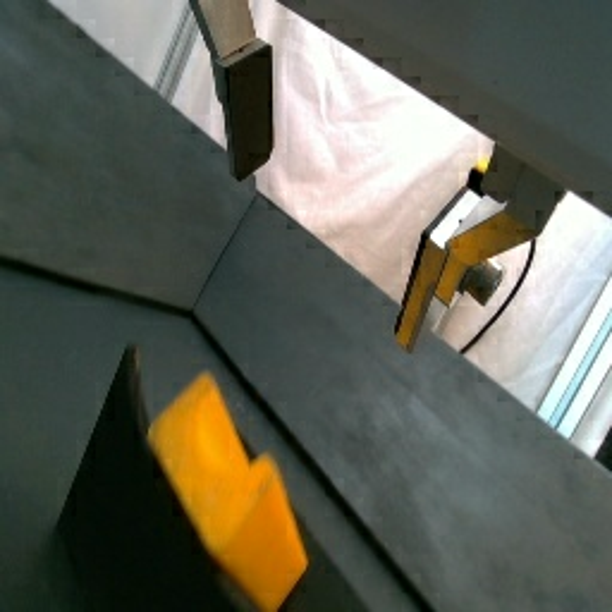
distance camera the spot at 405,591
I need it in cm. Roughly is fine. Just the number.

30

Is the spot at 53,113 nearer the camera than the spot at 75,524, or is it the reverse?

spot at 75,524

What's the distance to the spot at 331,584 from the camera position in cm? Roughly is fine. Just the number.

20

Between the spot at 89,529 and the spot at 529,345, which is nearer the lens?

spot at 89,529

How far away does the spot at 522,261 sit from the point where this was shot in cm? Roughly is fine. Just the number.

51

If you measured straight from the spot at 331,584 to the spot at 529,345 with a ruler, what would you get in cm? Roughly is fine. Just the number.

41

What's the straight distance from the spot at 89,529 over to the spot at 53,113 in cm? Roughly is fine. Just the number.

31

